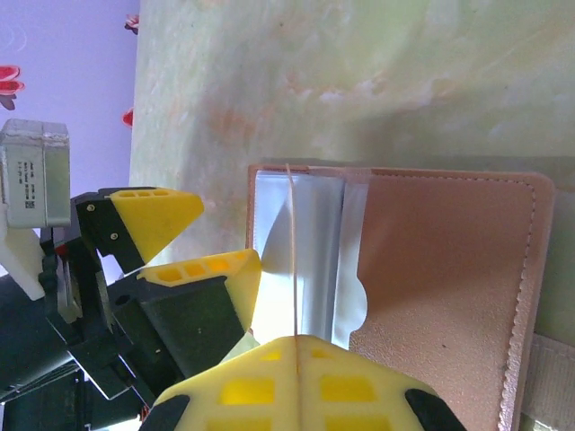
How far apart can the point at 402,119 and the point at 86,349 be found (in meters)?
0.161

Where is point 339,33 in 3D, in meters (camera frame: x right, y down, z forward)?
(0.023, -0.085, 0.162)

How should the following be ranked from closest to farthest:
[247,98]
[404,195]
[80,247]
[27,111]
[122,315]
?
1. [404,195]
2. [122,315]
3. [80,247]
4. [247,98]
5. [27,111]

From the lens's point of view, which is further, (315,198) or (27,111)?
(27,111)

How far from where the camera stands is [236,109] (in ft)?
0.829

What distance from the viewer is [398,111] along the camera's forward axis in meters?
0.132

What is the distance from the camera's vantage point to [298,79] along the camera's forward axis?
0.188 m

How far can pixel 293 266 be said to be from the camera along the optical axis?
0.166 m

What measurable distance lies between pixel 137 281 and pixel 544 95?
159 mm

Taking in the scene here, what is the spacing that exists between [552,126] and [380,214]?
0.057m

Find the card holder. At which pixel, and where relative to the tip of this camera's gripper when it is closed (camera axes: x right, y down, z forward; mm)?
[440, 270], offset (46, -19, 17)

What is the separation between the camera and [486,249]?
100 millimetres

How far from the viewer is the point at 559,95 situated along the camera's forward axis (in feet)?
0.293

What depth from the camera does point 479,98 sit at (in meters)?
0.107

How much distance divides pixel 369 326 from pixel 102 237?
0.629 feet

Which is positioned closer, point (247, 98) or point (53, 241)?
point (53, 241)

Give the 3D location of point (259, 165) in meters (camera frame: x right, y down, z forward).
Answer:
(-0.018, -0.030, 0.210)

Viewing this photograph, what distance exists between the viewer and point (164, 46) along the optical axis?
0.432m

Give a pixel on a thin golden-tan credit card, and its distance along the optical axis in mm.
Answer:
(293, 252), 164 mm
